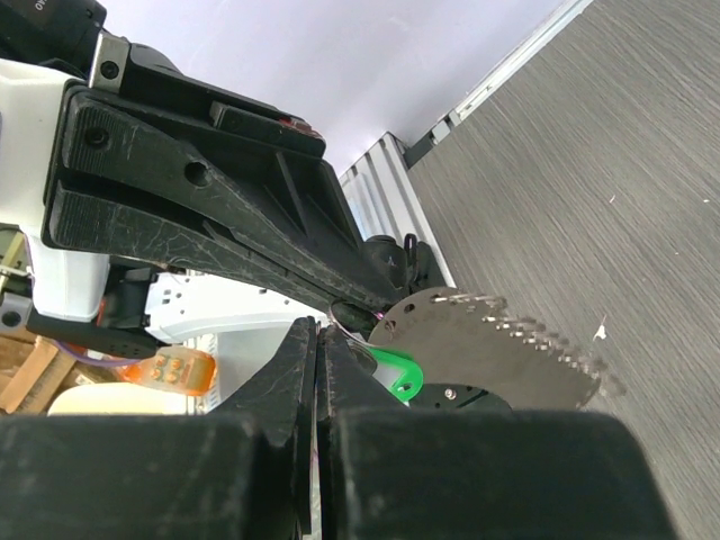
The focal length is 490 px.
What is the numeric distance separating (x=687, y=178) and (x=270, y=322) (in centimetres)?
37.8

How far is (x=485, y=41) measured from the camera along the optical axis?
642 millimetres

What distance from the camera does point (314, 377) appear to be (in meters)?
0.100

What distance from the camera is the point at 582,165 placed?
0.477 meters

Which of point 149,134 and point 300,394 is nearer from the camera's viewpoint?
point 300,394

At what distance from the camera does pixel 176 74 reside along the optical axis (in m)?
0.182

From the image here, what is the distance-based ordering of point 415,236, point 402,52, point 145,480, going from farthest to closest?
point 402,52 → point 415,236 → point 145,480

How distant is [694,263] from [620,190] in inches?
3.60

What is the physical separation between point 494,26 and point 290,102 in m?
0.277

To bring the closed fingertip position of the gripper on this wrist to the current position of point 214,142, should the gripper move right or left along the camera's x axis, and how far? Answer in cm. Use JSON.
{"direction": "left", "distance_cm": 4.1}

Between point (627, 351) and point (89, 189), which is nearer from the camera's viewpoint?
point (89, 189)

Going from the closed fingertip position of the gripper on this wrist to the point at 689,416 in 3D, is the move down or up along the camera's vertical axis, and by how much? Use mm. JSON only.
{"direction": "down", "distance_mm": 83}

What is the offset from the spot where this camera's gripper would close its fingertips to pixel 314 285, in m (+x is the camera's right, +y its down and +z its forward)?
(-0.003, -0.015, 0.018)

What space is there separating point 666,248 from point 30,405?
3078 mm

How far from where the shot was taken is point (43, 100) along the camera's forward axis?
0.155m

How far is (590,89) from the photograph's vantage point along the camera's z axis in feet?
1.641

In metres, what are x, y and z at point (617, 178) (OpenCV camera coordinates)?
(0.228, -0.082, 0.448)

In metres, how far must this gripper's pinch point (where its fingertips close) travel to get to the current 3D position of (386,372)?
0.040

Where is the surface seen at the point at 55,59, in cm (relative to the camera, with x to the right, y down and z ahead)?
(-13.2, -9.2, 20.2)

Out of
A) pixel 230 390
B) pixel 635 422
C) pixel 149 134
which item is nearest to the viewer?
pixel 149 134

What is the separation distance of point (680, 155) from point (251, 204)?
0.399 meters

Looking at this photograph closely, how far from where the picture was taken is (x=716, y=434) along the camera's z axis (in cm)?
33.9

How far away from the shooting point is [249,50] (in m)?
0.577

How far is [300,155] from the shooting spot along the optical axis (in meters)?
0.200

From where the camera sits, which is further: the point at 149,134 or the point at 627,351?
the point at 627,351

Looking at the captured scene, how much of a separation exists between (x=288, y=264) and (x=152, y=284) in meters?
0.381

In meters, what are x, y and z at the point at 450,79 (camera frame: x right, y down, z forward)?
(0.122, -0.260, 0.675)
